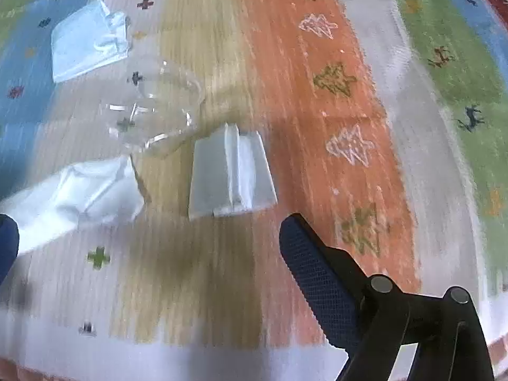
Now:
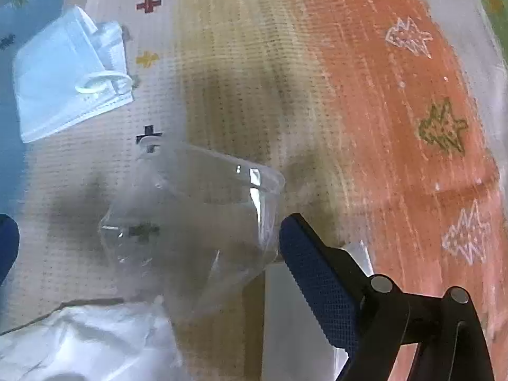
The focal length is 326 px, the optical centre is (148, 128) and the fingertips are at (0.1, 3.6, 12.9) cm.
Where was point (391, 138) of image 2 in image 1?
[292, 83]
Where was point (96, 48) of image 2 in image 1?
[108, 25]
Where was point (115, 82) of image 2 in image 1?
[118, 45]
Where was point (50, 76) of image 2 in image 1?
[77, 39]
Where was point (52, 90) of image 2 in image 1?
[78, 48]
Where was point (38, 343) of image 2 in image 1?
[47, 188]
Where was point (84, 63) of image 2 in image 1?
[100, 31]
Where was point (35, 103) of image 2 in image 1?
[65, 57]
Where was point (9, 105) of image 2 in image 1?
[45, 59]
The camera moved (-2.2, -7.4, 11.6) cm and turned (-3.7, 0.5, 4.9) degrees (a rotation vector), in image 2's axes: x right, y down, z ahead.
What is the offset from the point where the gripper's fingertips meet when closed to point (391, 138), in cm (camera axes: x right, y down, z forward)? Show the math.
Same point in image 1: (292, 83)
Lens distortion: too large to triangulate
Depth by eye ≈ 14.8 cm
Right of the camera ≈ 13.9 cm
Down from the camera ≈ 0.6 cm
Offset = (right, down, depth) - fingertips = (13.9, 0.6, 14.8) - (0.1, 3.6, 12.9) = (13.8, -3.0, 1.9) cm
Would closing now pinch that exact spot? no
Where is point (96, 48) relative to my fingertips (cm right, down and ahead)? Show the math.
Same point in image 1: (108, 25)
Lens distortion: too large to triangulate
Depth by eye ≈ 20.2 cm
Right of the camera ≈ -3.3 cm
Down from the camera ≈ -5.1 cm
Offset = (right, down, depth) - fingertips = (-3.3, -5.1, 20.2) - (0.1, 3.6, 12.9) = (-3.4, -8.7, 7.3) cm
Would closing now pinch that exact spot? no
